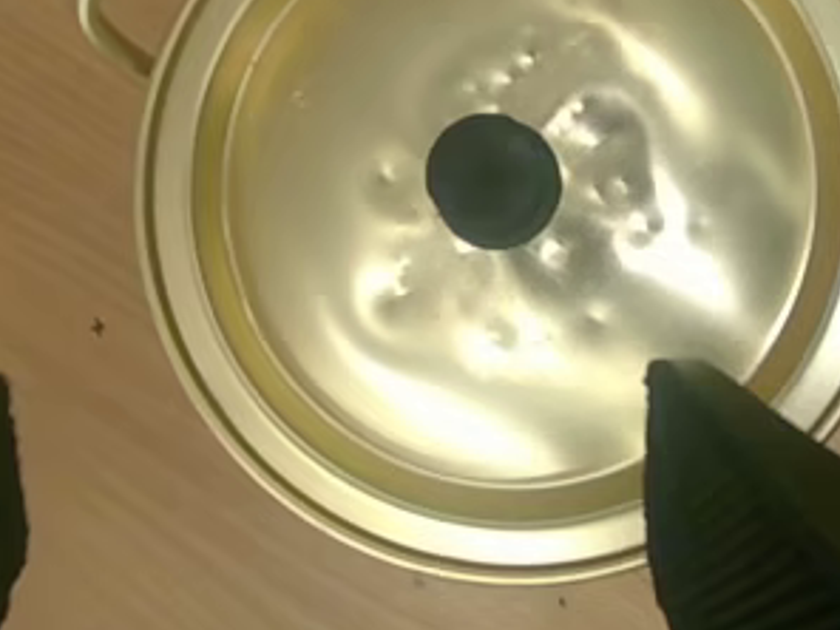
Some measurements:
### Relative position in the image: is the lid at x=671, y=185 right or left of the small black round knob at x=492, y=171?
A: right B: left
A

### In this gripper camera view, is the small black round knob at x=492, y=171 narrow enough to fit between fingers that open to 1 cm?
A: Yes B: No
B

